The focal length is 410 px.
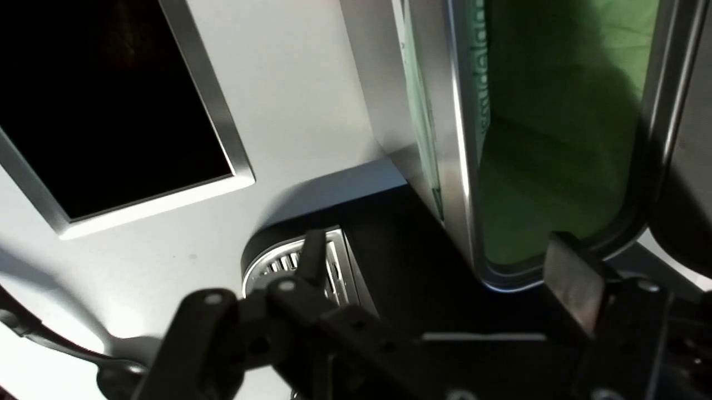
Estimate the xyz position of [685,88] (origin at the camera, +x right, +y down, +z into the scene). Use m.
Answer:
(0.158, -0.055, 0.198)

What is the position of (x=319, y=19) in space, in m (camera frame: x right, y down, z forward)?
(-0.034, -0.155, 0.348)

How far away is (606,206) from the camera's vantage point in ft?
0.87

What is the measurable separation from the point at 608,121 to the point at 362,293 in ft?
0.92

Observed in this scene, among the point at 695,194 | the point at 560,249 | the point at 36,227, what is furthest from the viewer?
the point at 36,227

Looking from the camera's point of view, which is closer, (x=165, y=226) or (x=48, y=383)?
(x=165, y=226)

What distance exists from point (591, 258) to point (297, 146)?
31.2 centimetres

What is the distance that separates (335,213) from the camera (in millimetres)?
443

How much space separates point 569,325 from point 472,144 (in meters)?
0.18

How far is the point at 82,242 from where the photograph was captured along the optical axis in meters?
0.39

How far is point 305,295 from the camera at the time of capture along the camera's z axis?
110mm

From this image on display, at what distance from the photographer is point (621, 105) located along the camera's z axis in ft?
0.76

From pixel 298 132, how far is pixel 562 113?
0.23 metres

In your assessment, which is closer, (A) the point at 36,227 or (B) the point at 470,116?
(B) the point at 470,116

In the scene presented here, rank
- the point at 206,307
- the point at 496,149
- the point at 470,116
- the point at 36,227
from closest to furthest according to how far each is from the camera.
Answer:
the point at 206,307 < the point at 470,116 < the point at 496,149 < the point at 36,227

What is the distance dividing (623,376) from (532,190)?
0.25m

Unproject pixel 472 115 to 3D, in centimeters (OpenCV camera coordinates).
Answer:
(5.3, -4.0, 19.0)

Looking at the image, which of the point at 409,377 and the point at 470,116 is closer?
the point at 409,377

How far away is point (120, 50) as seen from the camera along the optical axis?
0.32 m

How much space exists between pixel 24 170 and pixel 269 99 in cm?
21.2

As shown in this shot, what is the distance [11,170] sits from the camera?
0.34 meters

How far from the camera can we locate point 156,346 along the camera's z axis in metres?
0.49

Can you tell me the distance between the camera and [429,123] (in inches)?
8.69
